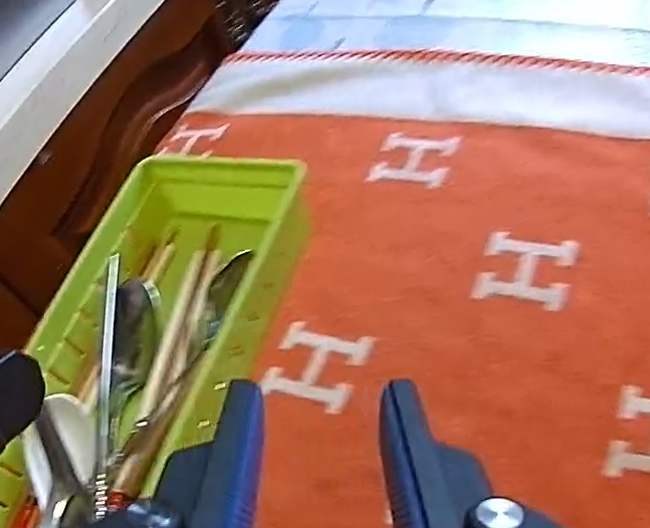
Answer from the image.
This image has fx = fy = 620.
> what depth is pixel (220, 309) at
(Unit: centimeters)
Maybe 31.6 centimeters.
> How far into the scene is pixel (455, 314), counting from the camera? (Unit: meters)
Looks like 0.306 meters.
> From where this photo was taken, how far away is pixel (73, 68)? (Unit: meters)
Approximately 0.419 meters.
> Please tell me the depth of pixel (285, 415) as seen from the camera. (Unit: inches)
11.7 inches, roughly.
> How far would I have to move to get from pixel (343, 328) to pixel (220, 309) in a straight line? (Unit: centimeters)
Roughly 6.4 centimeters in a straight line.
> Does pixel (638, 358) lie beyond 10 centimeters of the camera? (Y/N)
Y
